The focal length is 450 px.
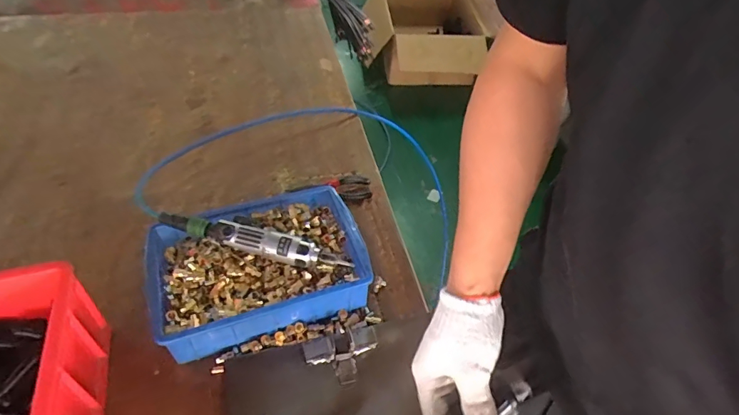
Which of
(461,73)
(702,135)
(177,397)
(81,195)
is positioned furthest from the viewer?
(461,73)

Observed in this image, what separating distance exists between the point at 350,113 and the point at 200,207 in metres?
0.408

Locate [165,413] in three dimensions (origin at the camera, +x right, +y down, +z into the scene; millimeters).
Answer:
(-260, 264, 575)

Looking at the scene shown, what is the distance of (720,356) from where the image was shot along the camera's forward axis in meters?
0.243

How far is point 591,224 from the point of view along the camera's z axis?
0.297 m

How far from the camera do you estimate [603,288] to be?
299 mm

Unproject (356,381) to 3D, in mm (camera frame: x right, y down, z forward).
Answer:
(-17, 228, 591)

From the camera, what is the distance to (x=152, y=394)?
0.593 meters

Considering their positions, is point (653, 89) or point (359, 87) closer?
point (653, 89)

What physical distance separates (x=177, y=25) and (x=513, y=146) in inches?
47.47

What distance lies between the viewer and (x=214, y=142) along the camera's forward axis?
34.22 inches

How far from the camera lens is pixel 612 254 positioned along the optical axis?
28.4cm

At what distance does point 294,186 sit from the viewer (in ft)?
2.842

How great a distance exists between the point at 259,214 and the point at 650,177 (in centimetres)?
57.2

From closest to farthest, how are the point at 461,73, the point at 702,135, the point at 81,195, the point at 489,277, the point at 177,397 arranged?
the point at 702,135 → the point at 489,277 → the point at 177,397 → the point at 81,195 → the point at 461,73

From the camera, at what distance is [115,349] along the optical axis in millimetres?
629

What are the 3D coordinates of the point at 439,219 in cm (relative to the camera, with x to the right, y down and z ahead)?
(28.6, 5.1, 185.0)

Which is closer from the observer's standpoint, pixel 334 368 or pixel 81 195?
pixel 334 368

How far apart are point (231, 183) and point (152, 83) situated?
0.395 m

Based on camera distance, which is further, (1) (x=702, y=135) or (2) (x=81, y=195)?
(2) (x=81, y=195)

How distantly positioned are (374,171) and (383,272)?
0.235m

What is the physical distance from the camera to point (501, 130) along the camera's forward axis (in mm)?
429

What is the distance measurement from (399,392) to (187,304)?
30.4cm
